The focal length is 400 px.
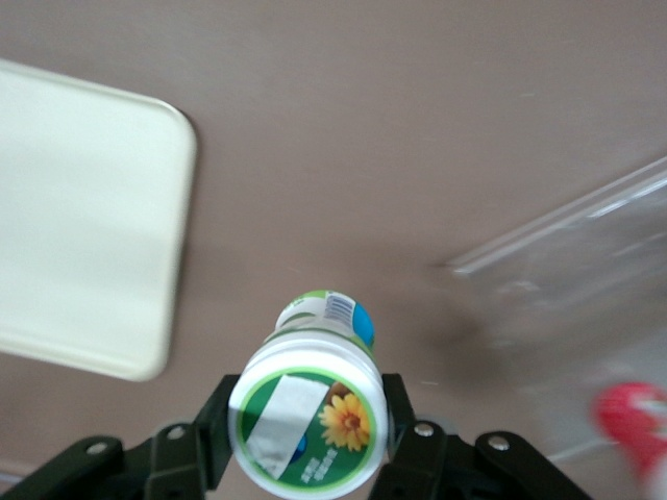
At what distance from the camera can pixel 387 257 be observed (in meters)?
0.370

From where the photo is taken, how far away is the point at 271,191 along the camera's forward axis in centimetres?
36.1

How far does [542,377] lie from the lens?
0.391 metres

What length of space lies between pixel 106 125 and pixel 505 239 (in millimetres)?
370

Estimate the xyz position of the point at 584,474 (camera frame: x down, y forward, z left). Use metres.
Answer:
(0.233, 0.414, -0.256)

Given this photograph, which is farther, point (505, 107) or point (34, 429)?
point (34, 429)

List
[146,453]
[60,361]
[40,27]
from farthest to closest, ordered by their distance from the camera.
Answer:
[60,361] > [40,27] > [146,453]

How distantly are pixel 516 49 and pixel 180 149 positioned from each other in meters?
0.296

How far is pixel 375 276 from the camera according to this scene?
37.5 cm

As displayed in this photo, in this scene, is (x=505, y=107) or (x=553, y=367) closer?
(x=505, y=107)

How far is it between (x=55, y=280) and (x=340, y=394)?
0.377 metres

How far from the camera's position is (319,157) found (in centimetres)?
35.2

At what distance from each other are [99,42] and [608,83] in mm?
428

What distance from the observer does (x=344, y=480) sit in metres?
0.133

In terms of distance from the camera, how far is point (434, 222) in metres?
0.361

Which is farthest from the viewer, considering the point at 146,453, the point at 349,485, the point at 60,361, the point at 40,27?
the point at 60,361

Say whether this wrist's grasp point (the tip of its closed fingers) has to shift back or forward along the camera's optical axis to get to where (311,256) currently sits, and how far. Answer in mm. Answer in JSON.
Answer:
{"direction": "forward", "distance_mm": 218}

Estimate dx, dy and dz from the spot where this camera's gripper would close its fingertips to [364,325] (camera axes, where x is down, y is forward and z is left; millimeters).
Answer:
(-16, 43, -22)

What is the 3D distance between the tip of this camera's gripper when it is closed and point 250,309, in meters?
0.244

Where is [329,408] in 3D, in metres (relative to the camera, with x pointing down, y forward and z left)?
(0.051, 0.130, 0.003)

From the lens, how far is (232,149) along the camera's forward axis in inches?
13.91

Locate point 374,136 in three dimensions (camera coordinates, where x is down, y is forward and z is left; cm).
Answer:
(-9.8, 34.7, -3.1)

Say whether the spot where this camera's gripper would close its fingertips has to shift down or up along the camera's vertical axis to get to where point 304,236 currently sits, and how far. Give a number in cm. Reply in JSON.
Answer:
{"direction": "up", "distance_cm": 6.6}

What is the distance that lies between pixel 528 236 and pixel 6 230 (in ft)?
1.594

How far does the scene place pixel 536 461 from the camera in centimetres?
9.1

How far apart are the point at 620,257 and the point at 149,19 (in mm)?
460
